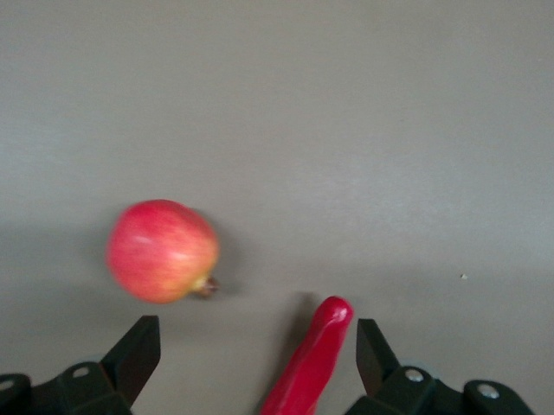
In the hand cam, gripper up or down to aim squarely at the pomegranate near (162,252)?
up

Aligning with the red chili pepper near (295,393). Lateral correction? Vertical correction (centimetres)? A rough figure will do. Number only. Positive means right and down.
[2, 9]

Which way is the pomegranate near (162,252) from the gripper, left or right?
left

